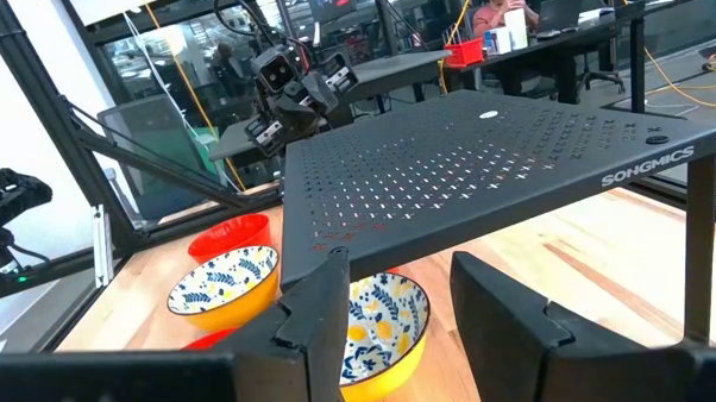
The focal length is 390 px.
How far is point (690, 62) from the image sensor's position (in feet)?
10.404

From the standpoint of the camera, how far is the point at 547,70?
8.067 ft

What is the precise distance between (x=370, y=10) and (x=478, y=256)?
7.879 ft

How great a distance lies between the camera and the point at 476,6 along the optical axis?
96.29 inches

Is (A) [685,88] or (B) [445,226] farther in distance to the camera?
(A) [685,88]

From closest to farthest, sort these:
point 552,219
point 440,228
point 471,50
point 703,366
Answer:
point 703,366 < point 440,228 < point 552,219 < point 471,50

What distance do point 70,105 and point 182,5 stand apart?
114.58 inches

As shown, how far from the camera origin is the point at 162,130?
2747 millimetres

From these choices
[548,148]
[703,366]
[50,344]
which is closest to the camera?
[703,366]

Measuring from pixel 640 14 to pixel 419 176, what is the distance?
260.4cm

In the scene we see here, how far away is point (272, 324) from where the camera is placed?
0.218ft

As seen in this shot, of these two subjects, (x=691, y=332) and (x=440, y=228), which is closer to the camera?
(x=440, y=228)

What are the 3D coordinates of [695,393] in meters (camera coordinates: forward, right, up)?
(0.036, 0.032, -0.018)

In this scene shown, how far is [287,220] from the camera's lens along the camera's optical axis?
0.240 meters

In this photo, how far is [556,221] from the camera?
0.428 metres

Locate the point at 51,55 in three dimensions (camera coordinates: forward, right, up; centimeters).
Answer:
(265.1, -209.7, 99.7)

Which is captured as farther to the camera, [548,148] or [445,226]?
[548,148]

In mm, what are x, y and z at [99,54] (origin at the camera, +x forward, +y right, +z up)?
(3067, -2052, 1165)

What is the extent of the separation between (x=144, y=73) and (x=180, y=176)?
2.954m

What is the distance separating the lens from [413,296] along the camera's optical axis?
31.7 centimetres

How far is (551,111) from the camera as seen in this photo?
28.6 centimetres

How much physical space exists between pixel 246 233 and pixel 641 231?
480mm
